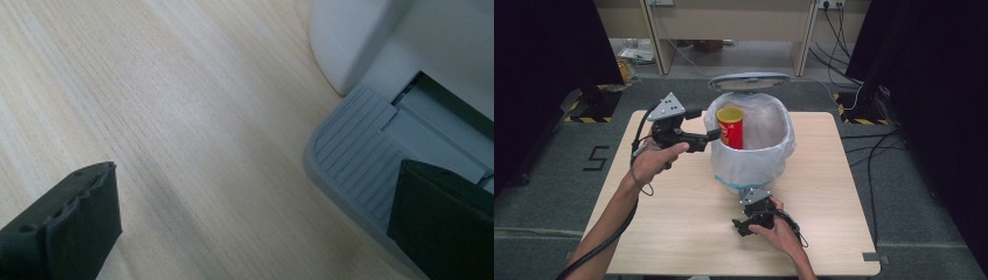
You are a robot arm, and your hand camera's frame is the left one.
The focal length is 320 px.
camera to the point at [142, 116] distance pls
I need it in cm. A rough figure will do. Around 13 centimetres.
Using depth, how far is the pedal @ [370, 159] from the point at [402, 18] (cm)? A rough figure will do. Estimated: 5 centimetres.
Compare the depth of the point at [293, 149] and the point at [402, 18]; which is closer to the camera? The nearer one is the point at [402, 18].
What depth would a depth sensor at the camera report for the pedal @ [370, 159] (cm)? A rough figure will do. It's roughly 11 centimetres from the lens.
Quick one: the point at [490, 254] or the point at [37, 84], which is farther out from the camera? The point at [37, 84] is the farther one.
